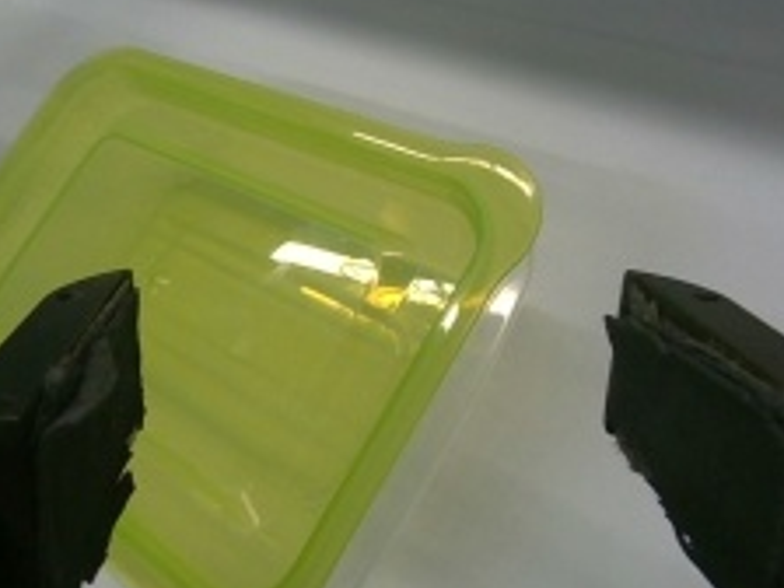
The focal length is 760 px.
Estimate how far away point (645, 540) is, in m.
0.160
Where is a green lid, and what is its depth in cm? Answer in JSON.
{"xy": [218, 334], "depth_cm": 22.5}
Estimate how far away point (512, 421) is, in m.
0.182
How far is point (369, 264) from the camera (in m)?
0.215
